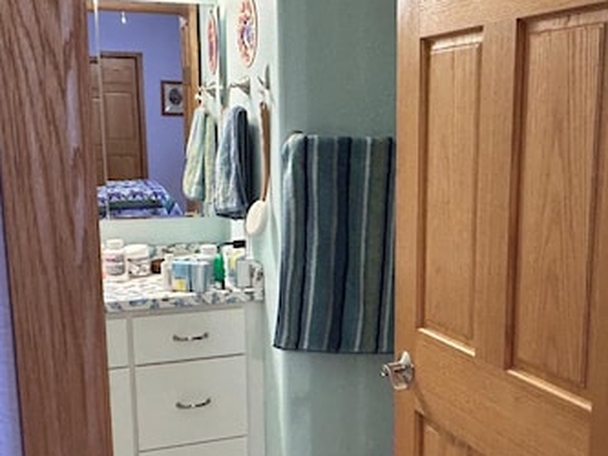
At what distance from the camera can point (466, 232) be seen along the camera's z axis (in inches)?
58.2

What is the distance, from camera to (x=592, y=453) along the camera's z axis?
46.1 inches

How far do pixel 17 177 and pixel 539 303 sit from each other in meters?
0.86

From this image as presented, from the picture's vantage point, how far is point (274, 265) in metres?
2.56

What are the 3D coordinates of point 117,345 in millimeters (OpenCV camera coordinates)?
(-564, 363, 2560)

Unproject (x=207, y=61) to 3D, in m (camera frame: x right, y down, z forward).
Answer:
(-0.34, -0.60, 3.07)

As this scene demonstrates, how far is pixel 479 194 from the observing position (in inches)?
56.1

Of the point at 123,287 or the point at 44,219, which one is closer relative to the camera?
the point at 44,219

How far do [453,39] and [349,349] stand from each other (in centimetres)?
121

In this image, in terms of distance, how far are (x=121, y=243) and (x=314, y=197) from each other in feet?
2.97

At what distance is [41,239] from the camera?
2.38 ft

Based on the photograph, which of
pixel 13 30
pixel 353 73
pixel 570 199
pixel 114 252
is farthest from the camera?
pixel 114 252

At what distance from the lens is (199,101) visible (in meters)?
3.08

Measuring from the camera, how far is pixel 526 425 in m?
1.33

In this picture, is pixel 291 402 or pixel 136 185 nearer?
pixel 291 402

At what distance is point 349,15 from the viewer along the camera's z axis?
245 centimetres

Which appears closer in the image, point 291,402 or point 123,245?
point 291,402

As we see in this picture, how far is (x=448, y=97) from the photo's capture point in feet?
5.01

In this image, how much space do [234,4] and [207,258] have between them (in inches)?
34.1

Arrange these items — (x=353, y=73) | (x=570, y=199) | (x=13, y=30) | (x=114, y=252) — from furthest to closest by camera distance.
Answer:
(x=114, y=252) > (x=353, y=73) > (x=570, y=199) > (x=13, y=30)

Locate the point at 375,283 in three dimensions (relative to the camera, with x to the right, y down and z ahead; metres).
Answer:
(0.22, 0.17, 2.48)

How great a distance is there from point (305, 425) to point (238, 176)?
851 mm

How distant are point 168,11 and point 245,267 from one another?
101 centimetres
